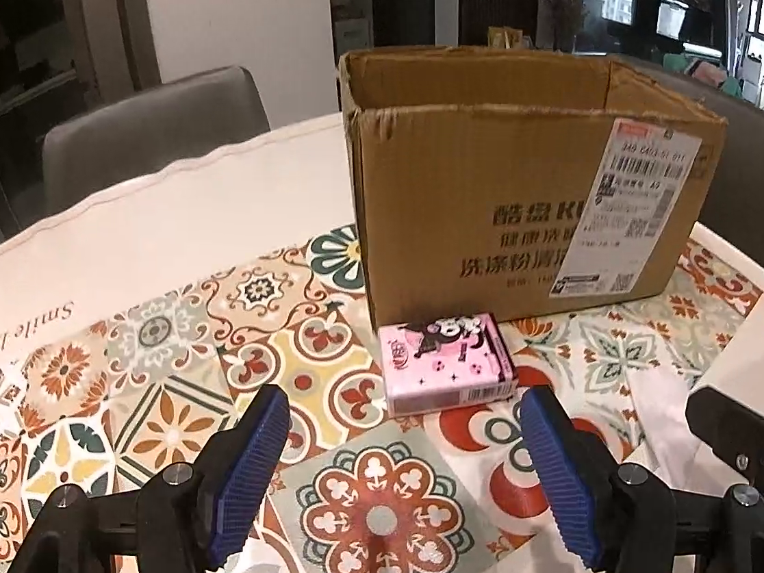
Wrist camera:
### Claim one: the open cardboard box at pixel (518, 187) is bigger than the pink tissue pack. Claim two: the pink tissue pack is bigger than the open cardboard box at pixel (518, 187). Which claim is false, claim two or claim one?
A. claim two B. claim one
A

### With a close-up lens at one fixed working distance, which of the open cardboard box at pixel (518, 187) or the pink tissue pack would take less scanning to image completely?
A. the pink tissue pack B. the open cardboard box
A

